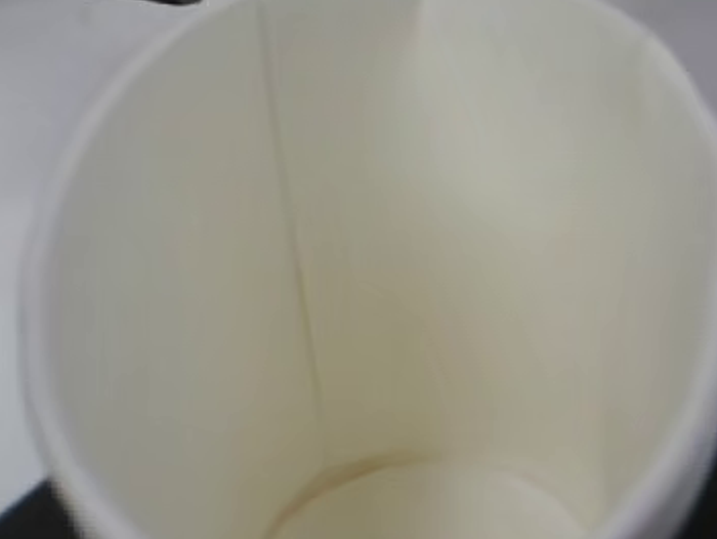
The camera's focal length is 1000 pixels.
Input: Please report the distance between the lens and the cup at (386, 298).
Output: The camera is 13.9 centimeters from the cup at (386, 298).
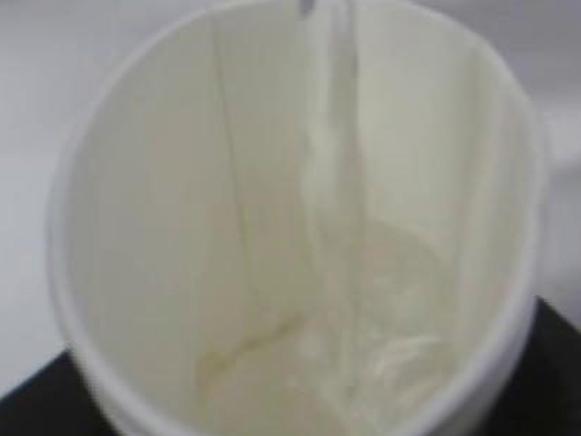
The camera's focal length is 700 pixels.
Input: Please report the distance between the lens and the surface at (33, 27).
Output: The camera is 36.8 centimeters from the surface at (33, 27).
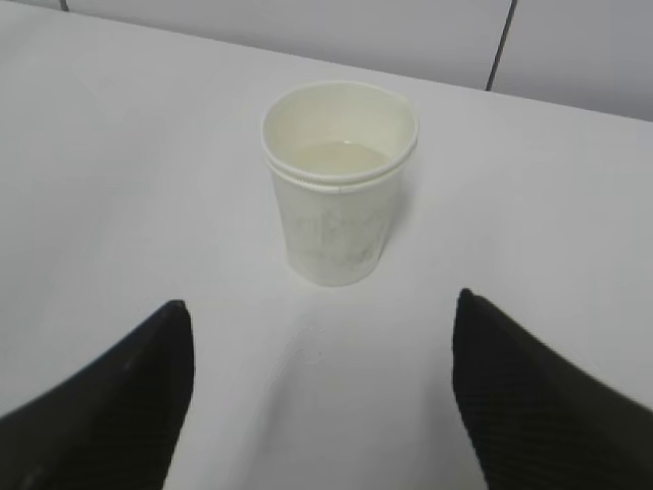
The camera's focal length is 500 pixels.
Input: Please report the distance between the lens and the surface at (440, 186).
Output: The camera is 33.1 centimeters from the surface at (440, 186).
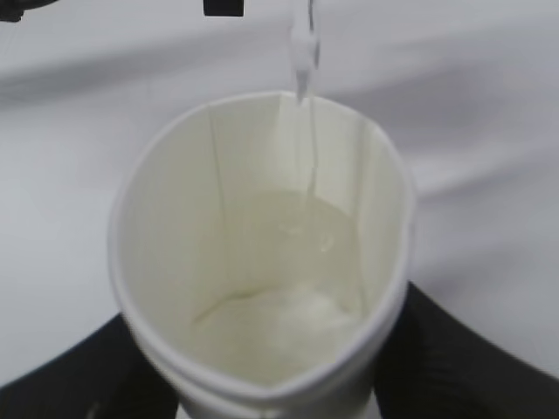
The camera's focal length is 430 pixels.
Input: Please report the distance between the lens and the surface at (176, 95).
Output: The camera is 37.5 centimeters from the surface at (176, 95).
